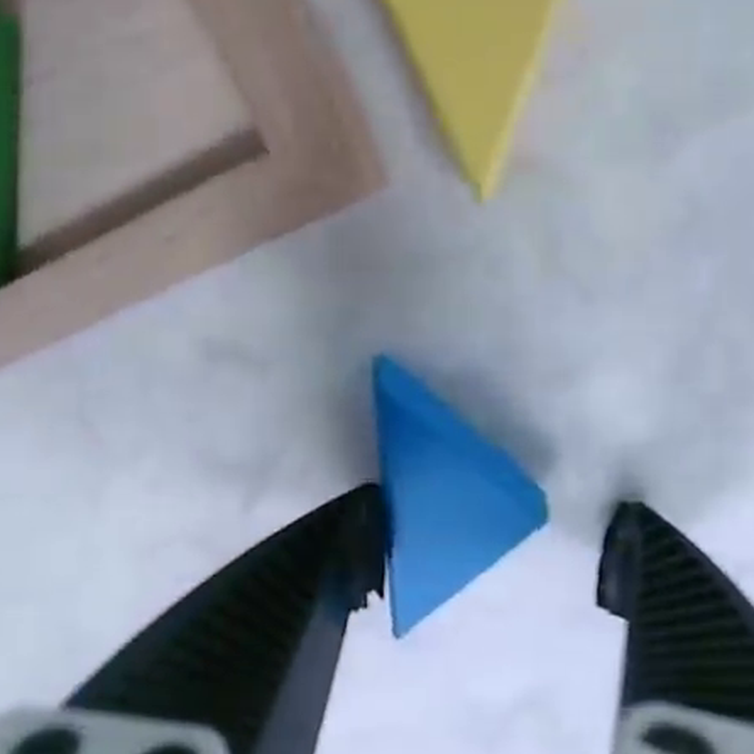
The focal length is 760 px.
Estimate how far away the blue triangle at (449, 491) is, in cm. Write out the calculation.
True span ≈ 2.3 cm
Edges: (384, 497), (537, 485)
Span in the image = √((537 - 384)² + (497 - 485)²) = 153 px
Distance = focal length · true span / span in the image = 760 · 2.3 / 153 = 11.4 cm
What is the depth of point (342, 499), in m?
0.11
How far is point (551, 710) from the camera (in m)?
0.14
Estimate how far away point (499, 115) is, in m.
0.08
